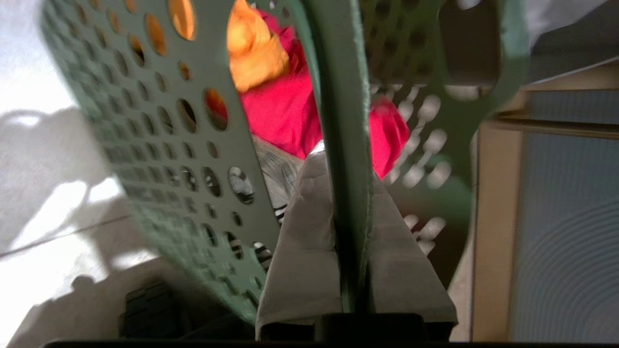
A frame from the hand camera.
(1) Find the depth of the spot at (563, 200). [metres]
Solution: Estimated at 0.689 metres.
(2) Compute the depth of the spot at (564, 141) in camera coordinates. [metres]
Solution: 0.646 metres.
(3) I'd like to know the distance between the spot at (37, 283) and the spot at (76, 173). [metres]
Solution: That's roughly 0.166 metres.
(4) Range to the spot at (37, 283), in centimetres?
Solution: Close to 44.7 centimetres.
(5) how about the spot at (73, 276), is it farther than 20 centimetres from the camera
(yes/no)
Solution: Yes.
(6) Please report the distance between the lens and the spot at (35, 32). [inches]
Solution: The depth is 16.1 inches.
